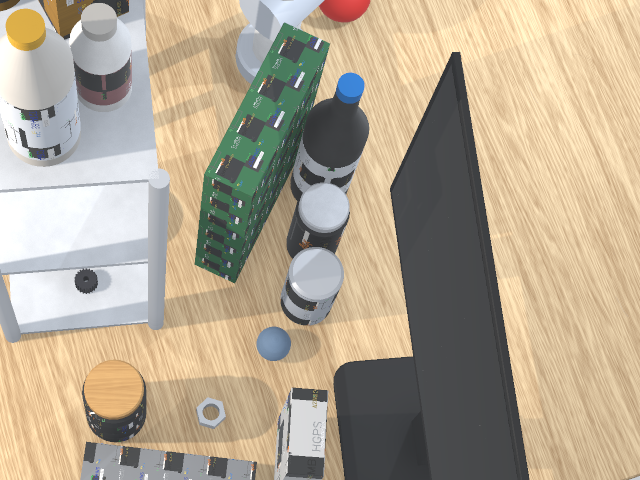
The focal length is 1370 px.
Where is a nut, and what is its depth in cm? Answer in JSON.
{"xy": [210, 422], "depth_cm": 165.9}
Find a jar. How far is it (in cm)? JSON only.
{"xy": [318, 219], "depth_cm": 162.3}
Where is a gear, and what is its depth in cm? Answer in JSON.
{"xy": [87, 277], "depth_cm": 169.6}
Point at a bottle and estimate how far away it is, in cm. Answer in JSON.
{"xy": [38, 91], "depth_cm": 110.4}
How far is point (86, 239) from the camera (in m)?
1.476
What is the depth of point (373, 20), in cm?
188.5
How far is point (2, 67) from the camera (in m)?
1.096
